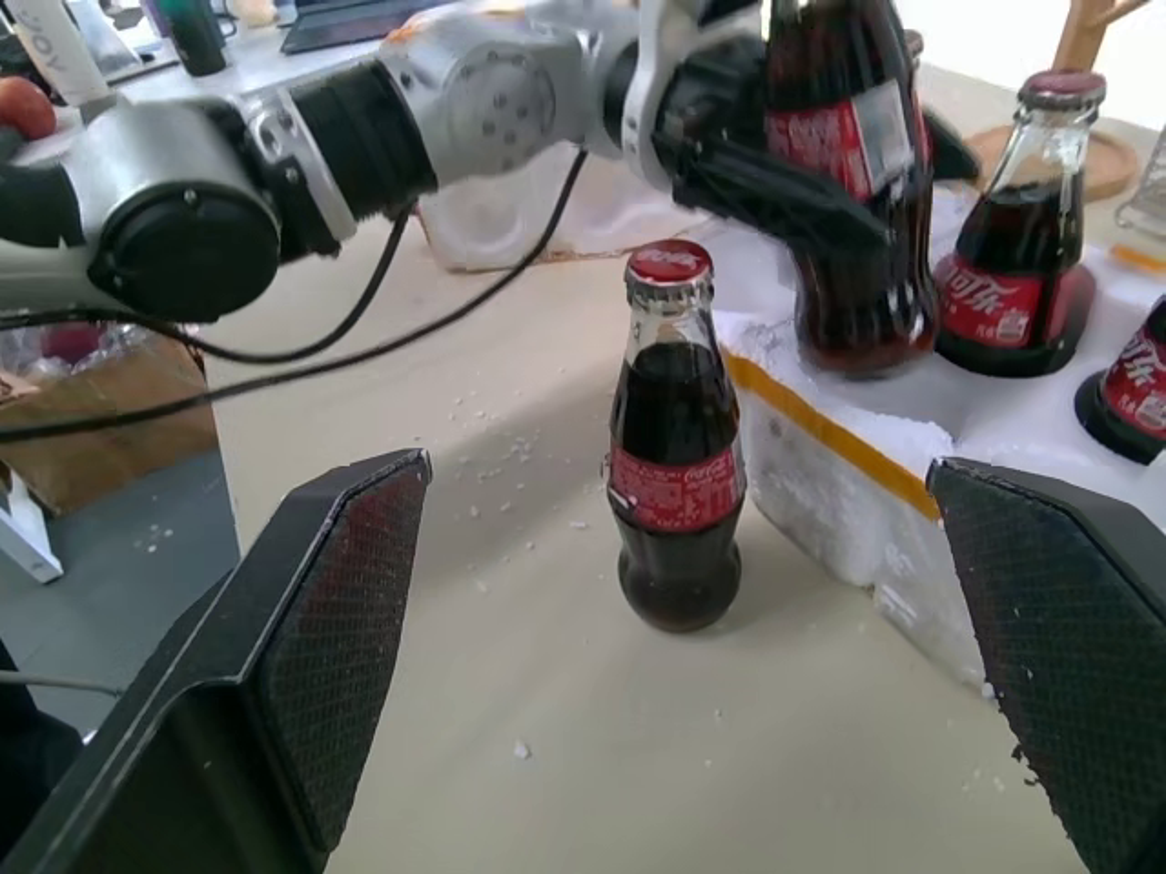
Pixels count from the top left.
Quick one: is the bottle at (678, 468) under 70 mm wide? (yes/no)
Answer:
yes
